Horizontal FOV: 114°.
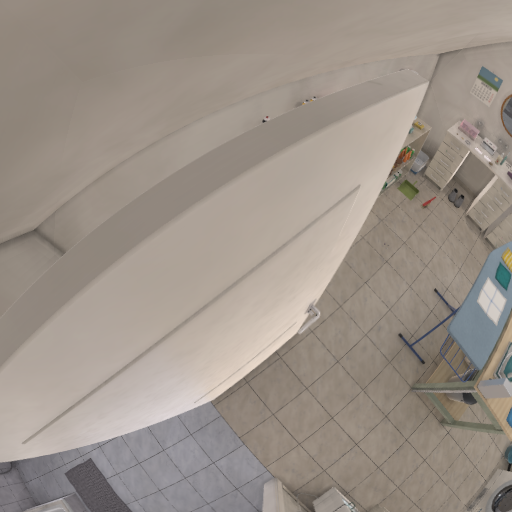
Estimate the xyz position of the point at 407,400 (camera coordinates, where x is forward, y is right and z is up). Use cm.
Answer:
(167.4, 128.1, -122.2)

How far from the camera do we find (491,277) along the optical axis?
120.5cm

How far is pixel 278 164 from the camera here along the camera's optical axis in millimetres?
172

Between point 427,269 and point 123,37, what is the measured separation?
275.5 cm

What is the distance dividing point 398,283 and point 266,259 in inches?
90.06

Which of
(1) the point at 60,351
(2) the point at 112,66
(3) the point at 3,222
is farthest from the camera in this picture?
(3) the point at 3,222

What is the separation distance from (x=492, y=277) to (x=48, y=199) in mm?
2342

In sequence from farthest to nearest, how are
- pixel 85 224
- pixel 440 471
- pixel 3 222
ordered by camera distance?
pixel 440 471, pixel 85 224, pixel 3 222

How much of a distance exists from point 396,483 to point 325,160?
8.422 ft

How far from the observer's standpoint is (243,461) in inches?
61.42

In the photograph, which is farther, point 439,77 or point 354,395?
point 439,77

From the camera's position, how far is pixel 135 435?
1647mm

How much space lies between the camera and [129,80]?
29.8 cm

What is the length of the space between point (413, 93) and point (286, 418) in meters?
2.078

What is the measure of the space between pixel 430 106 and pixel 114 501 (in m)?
5.526

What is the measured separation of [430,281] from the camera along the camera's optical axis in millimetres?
2123

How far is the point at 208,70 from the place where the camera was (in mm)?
451

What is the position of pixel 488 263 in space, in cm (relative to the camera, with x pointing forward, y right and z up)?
(125.0, 158.6, -5.1)

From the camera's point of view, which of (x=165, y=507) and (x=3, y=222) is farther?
(x=165, y=507)

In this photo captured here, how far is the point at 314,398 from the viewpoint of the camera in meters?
1.768

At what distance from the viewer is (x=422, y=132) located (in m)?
1.948

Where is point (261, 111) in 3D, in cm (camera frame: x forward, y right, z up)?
(123.8, 3.0, 77.8)
